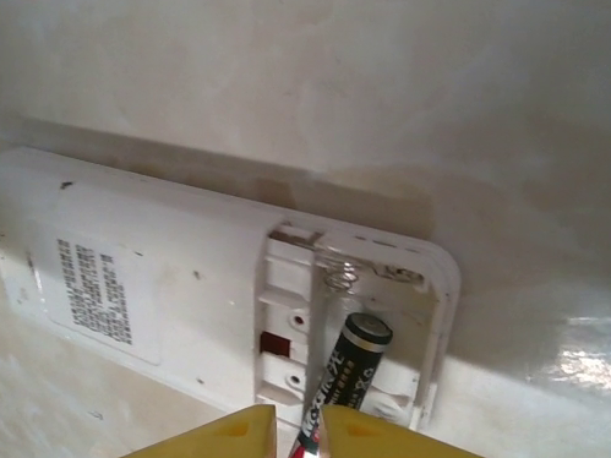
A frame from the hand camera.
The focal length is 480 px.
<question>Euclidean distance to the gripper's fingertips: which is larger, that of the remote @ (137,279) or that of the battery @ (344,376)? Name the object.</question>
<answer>The remote</answer>
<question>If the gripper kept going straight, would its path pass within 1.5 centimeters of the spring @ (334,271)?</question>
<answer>No</answer>
